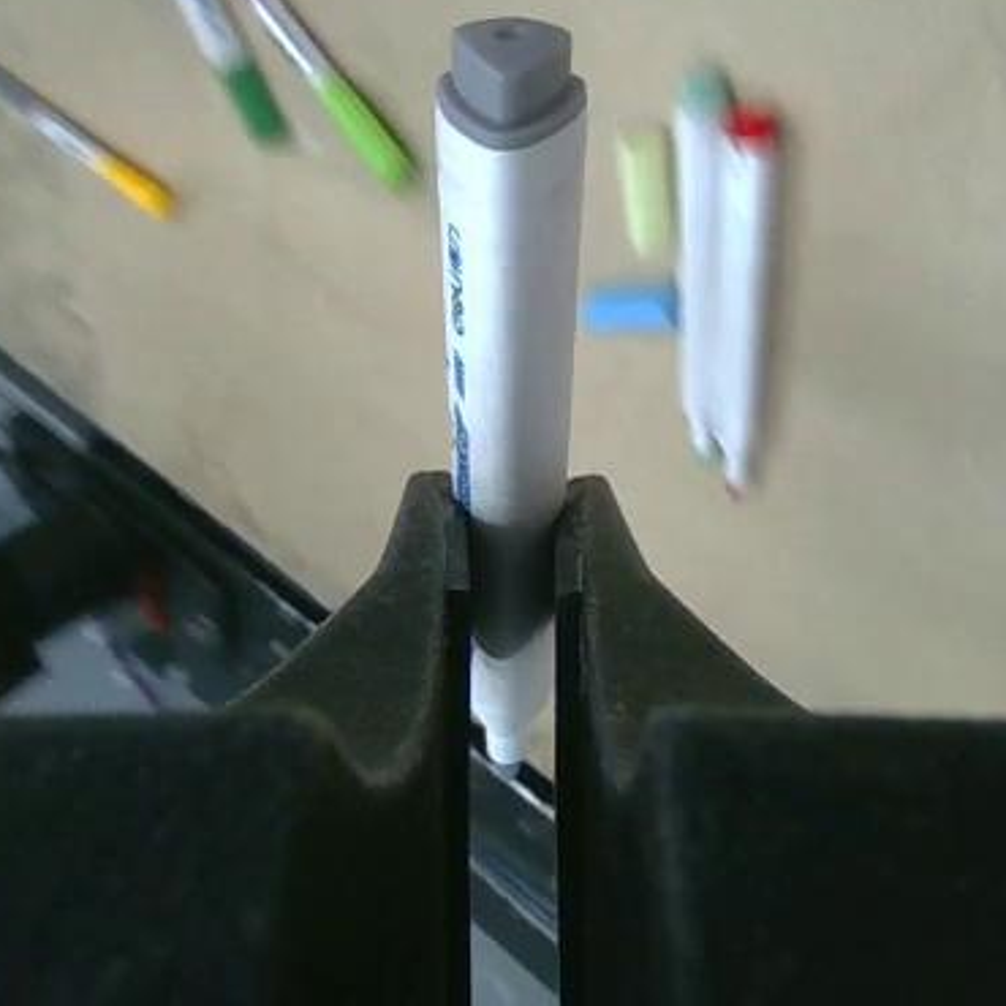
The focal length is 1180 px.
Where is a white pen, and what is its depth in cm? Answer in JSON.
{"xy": [512, 96], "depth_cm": 9.4}
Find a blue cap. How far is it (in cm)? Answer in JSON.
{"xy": [623, 305], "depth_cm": 33.0}
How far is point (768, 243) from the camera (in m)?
0.29
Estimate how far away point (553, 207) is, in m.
0.10
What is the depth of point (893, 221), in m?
0.28
